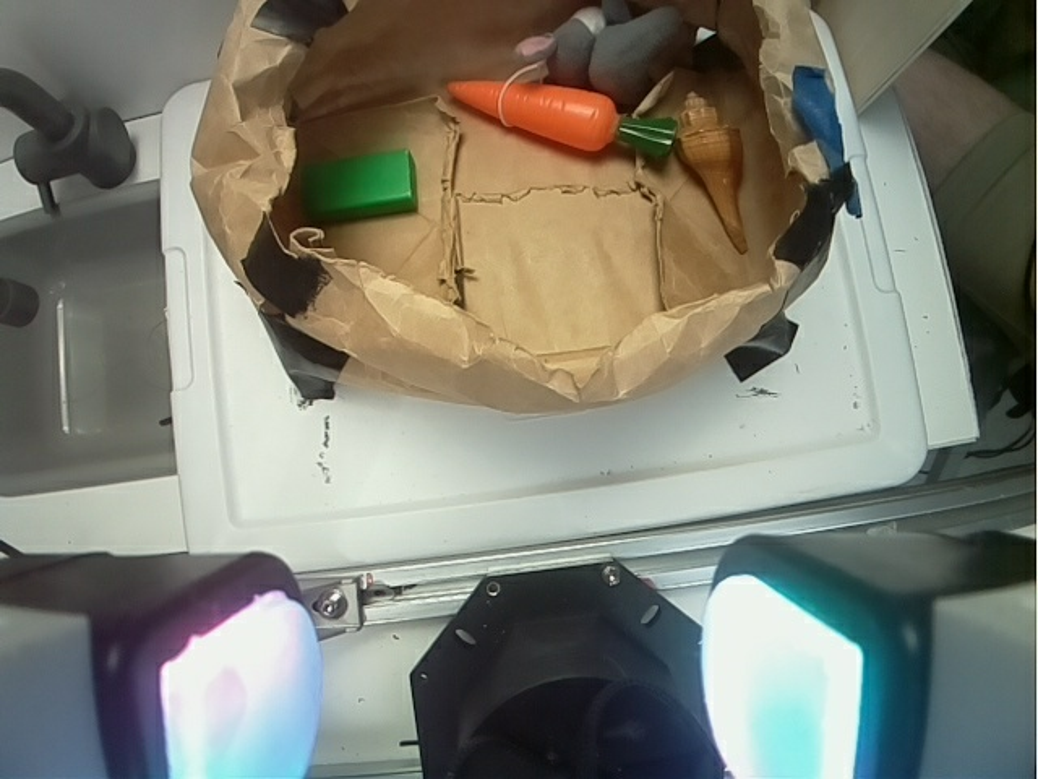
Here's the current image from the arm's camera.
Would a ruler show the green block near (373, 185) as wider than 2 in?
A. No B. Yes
A
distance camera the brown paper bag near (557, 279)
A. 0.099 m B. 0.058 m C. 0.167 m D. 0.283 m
D
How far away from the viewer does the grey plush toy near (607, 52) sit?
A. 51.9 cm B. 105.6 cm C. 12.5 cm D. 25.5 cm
D
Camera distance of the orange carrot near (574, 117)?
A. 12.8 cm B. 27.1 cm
B
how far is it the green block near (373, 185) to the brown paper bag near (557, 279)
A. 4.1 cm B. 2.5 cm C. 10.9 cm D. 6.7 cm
C
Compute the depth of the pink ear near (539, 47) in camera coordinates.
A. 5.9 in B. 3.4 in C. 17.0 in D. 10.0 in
D
